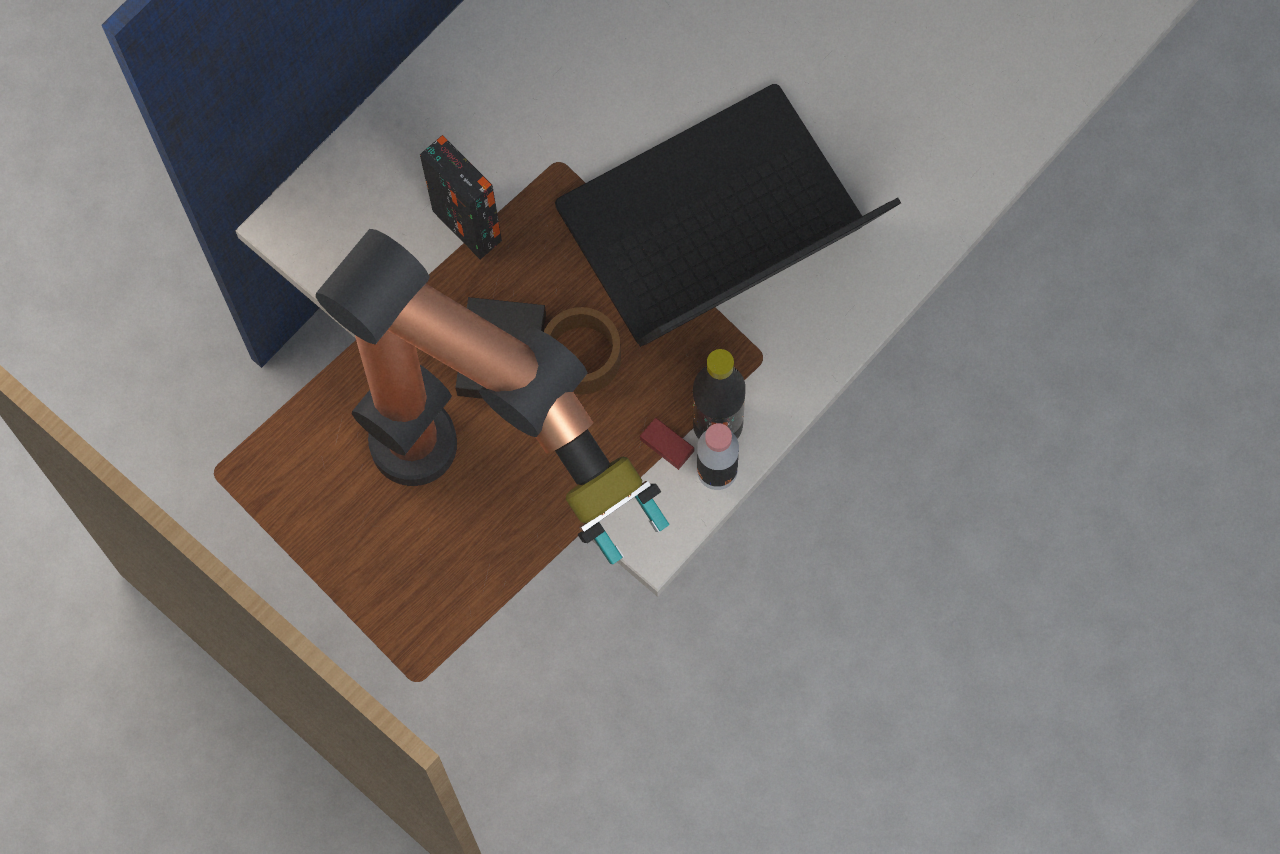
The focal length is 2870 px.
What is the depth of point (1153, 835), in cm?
391.5
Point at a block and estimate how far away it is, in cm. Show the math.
Position in the image: (667, 443)
Edge pixels: (647, 428), (687, 459)
Span in the image = sqrt((687 - 647)**2 + (459 - 428)**2) = 51 px
Actual span ~ 6.1 cm
Distance from the camera = focal length * actual span / span in the image = 2870 * 6.1 / 51 = 343.3 cm
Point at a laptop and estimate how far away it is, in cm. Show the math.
Position in the image: (710, 214)
Edge pixels: (596, 274), (821, 152)
Span in the image = sqrt((821 - 596)**2 + (274 - 152)**2) = 256 px
Actual span ~ 31.5 cm
Distance from the camera = focal length * actual span / span in the image = 2870 * 31.5 / 256 = 353.1 cm
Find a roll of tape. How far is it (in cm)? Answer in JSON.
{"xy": [599, 325], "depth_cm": 342.6}
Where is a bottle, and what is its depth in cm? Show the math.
Position in the image: (719, 395)
Edge pixels: (693, 394), (744, 394)
Span in the image = 744 - 693 = 51 px
Actual span ~ 5.8 cm
Distance from the camera = focal length * actual span / span in the image = 2870 * 5.8 / 51 = 326.4 cm
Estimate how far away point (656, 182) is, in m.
3.494
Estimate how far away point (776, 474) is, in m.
4.075
